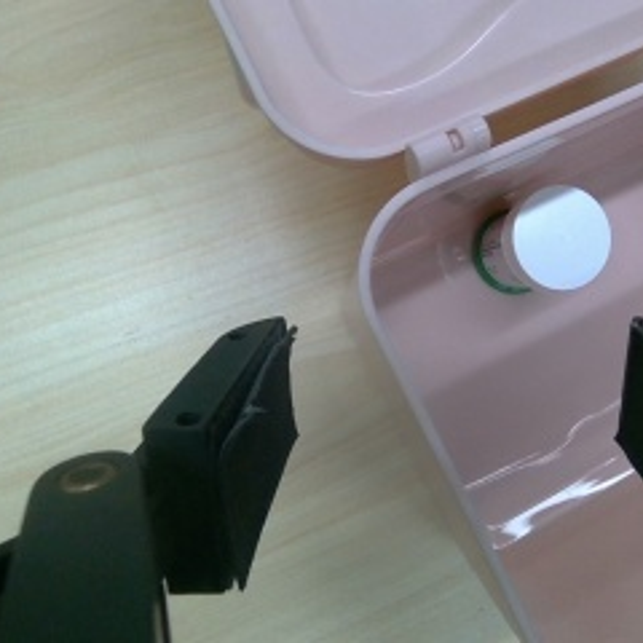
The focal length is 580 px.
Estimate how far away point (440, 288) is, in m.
0.265
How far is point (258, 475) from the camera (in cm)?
8.3
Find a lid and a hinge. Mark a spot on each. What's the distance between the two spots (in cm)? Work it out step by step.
Lid: pixel (371, 73), depth ≈ 16.9 cm
Hinge: pixel (462, 140), depth ≈ 13.7 cm
Offset in the image plane ≈ 3.8 cm
Depth offset = 16.9 − 13.7 = 3.2 cm
Total distance = √(offset in the image plane² + depth offset²) = √(3.8² + 3.2²) = 5.0 cm
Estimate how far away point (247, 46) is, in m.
0.154
